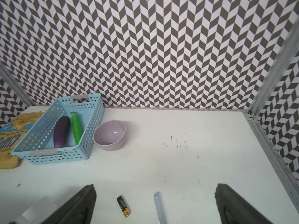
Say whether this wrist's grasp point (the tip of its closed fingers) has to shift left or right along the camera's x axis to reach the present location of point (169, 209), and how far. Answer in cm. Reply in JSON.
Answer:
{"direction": "right", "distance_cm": 5.0}

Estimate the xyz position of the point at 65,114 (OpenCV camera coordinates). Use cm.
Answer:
(-43.2, 1.3, 61.5)

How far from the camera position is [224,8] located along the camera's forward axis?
39.3 cm

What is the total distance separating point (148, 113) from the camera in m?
0.589

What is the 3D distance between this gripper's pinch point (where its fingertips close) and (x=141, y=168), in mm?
322

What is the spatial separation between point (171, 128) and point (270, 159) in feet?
1.041

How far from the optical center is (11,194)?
1.132 feet

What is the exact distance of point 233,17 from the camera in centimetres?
40.4

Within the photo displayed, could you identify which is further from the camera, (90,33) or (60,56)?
(60,56)

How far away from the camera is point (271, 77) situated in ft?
1.552

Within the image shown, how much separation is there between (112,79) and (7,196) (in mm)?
498

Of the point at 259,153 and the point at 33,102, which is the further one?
the point at 33,102

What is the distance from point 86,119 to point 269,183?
27.07 inches

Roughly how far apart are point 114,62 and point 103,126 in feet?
0.823

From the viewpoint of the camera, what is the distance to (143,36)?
1.474 ft

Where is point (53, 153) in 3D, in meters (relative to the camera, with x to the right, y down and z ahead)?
(-0.297, 0.119, 0.370)

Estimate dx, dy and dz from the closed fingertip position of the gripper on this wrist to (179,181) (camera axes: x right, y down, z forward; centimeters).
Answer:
(8.4, 13.4, 27.1)

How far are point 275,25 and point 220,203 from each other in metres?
0.553

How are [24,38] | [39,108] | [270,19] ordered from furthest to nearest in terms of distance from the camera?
[39,108], [24,38], [270,19]

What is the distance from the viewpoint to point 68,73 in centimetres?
56.2

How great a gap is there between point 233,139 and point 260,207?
19.8 centimetres

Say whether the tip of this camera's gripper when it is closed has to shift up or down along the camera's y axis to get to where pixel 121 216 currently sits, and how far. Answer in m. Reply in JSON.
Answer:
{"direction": "down", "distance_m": 0.191}

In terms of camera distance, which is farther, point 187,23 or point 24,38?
point 24,38

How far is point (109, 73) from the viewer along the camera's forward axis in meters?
0.547

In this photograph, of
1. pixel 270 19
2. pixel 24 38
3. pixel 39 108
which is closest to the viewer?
pixel 270 19

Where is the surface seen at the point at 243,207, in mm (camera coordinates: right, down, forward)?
(50, 47, 69)

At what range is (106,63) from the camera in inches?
20.55
